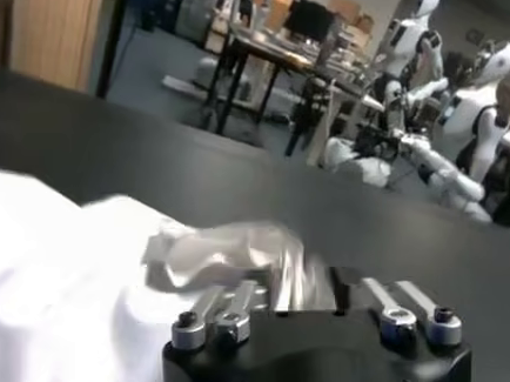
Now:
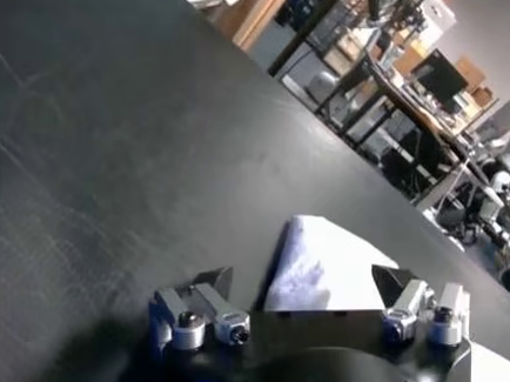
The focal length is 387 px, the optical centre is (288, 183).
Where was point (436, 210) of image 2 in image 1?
[351, 142]
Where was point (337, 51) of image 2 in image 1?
[214, 34]
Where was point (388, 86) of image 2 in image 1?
[249, 44]
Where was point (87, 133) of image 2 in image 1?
out of view
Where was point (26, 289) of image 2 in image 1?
out of view
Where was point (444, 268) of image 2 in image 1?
[227, 173]
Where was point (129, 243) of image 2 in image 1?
out of view
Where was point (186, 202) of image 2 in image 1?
out of view
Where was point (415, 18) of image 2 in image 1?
out of view
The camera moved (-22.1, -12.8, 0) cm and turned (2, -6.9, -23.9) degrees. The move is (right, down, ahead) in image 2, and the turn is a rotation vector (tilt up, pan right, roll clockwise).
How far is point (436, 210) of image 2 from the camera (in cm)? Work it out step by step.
Same point in image 1: (351, 142)
Lens distortion: small
With the camera's turn undone = (351, 142) rotated by (-2, 6.9, 23.9) degrees = (407, 194)
Parallax in x = 407 − 436 = -29 px
Pixels from centre = 407 − 288 = 119 px
Depth = (focal length × move right − pixels from centre × move ahead) ÷ parallax = (387 × (-22.1) − 119 × 0) ÷ (-29) = (-8552.7 − 0) ÷ (-29) = -8552.7 ÷ (-29) = 294.9 cm
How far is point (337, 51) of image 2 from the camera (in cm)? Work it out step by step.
Same point in image 1: (214, 34)
Lens distortion: small
With the camera's turn undone = (214, 34) rotated by (-2, 6.9, 23.9) degrees = (323, 42)
Parallax in x = 323 − 337 = -14 px
Pixels from centre = 323 − 288 = 35 px
Depth = (focal length × move right − pixels from centre × move ahead) ÷ parallax = (387 × (-22.1) − 35 × 0) ÷ (-14) = (-8552.7 − 0) ÷ (-14) = -8552.7 ÷ (-14) = 610.9 cm
